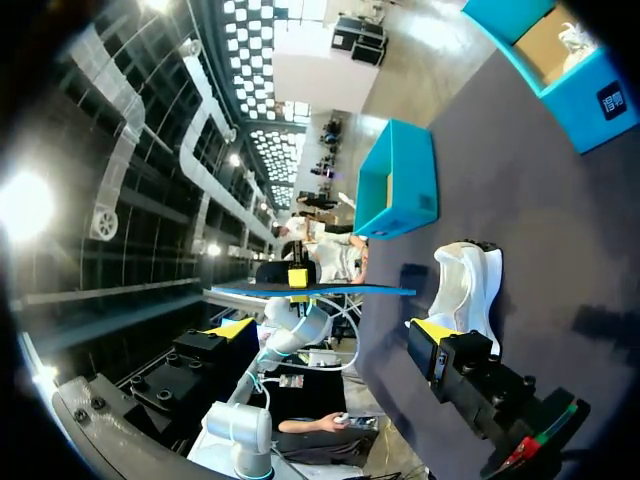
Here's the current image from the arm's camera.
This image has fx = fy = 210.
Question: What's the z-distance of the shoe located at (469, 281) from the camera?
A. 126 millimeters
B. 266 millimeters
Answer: B

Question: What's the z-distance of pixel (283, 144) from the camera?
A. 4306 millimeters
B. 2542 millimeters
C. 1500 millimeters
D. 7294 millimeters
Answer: D

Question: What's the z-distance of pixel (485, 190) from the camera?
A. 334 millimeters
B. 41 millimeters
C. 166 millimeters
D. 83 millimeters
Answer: A

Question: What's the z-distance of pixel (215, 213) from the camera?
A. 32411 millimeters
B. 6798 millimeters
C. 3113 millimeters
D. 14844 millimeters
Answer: B

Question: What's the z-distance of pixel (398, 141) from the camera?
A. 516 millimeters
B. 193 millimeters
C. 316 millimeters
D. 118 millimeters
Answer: A

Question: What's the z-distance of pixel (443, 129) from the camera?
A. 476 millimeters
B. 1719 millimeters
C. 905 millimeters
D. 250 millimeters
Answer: A

